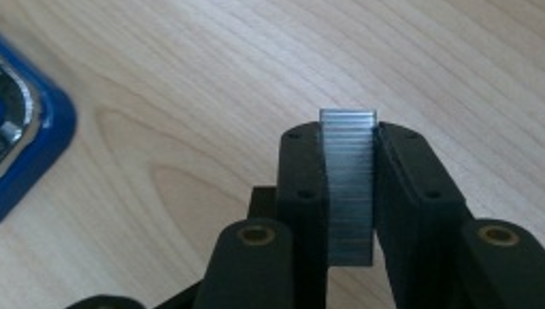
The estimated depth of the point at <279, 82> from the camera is 6.1 inches.
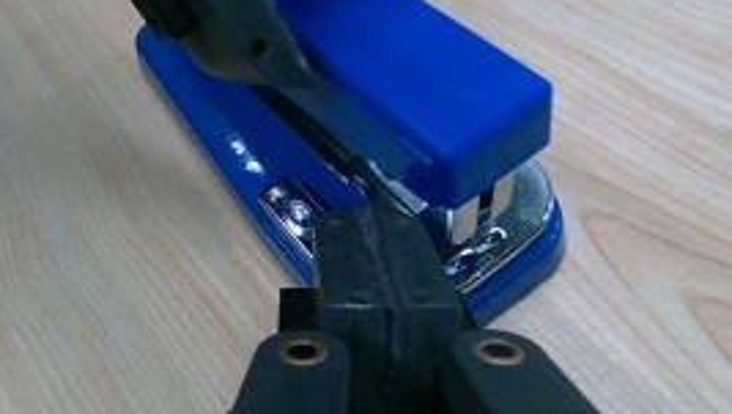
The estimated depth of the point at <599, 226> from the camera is 5.6 inches.
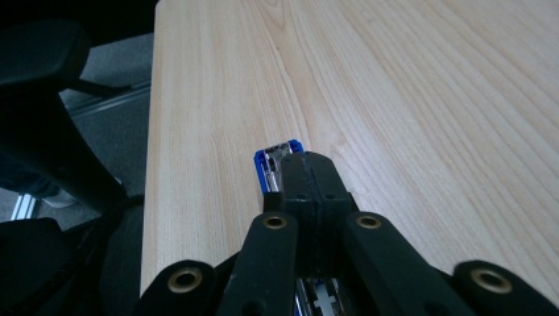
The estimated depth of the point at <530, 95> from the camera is 6.8 inches.
